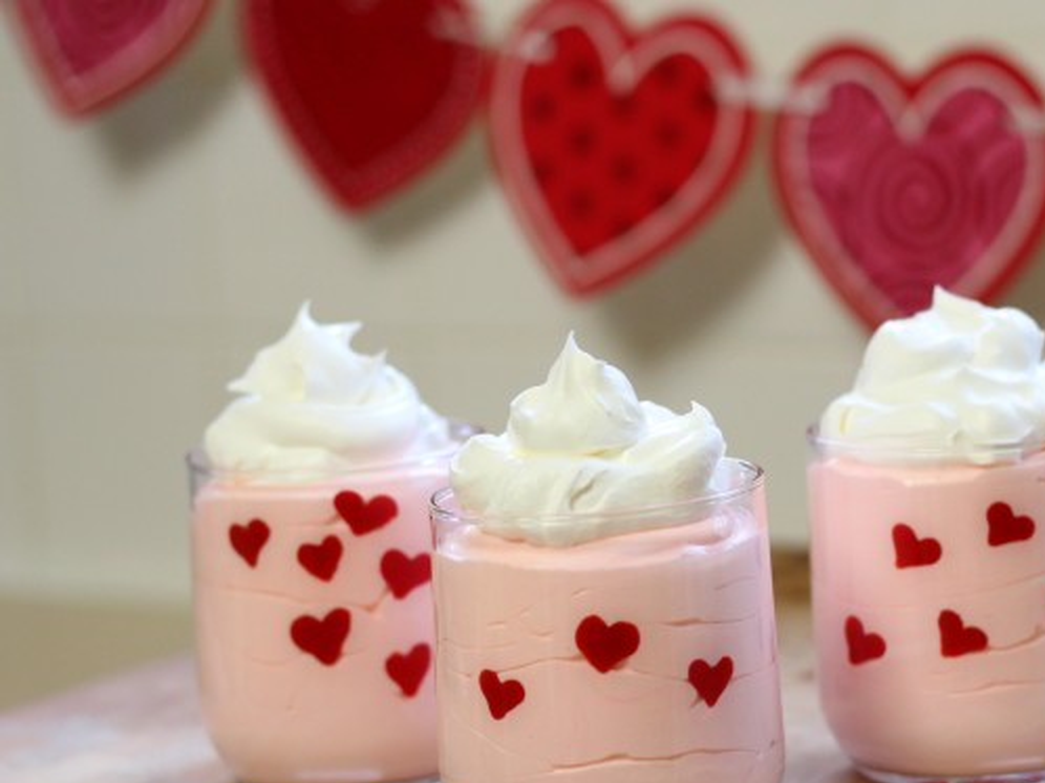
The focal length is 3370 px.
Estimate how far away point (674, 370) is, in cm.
125.3
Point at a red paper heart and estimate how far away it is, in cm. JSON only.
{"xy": [915, 175], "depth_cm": 115.4}
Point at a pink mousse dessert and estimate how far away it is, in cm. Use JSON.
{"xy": [605, 637], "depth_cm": 75.7}
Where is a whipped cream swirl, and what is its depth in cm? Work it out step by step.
Pixel: (586, 460)
Edges: (450, 477), (722, 441)
Span in pixels = sqrt((722 - 450)^2 + (477 - 441)^2) = 274 px
Real span: about 6.3 cm
Distance from the camera = focal length * real span / span in pixels = 3370 * 6.3 / 274 = 77.5 cm
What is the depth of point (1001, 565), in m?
0.82
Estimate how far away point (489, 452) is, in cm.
77.9
